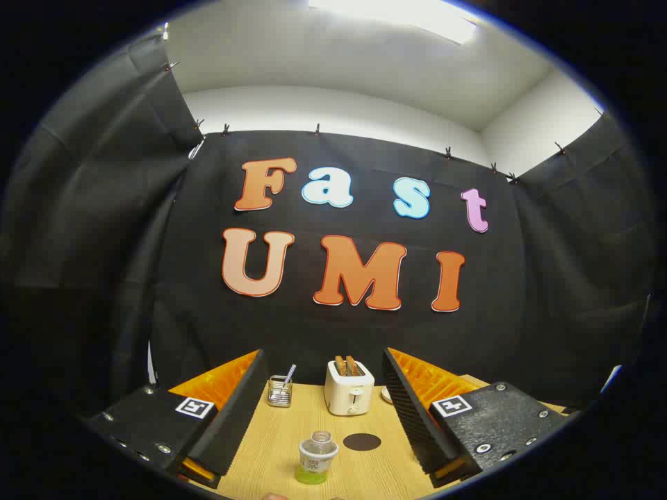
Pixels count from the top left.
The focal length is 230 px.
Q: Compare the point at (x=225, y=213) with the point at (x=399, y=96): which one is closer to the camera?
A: The point at (x=225, y=213).
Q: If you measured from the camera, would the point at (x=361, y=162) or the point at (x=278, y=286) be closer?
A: The point at (x=278, y=286).
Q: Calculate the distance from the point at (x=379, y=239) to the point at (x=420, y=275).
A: 9.3 in.
